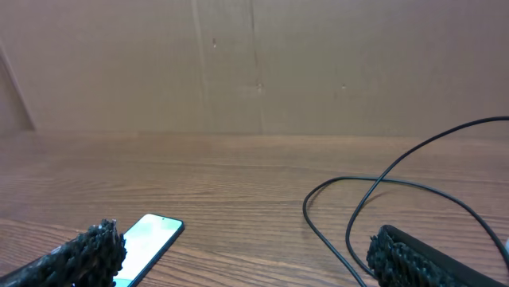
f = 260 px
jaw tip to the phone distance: 0.312 m
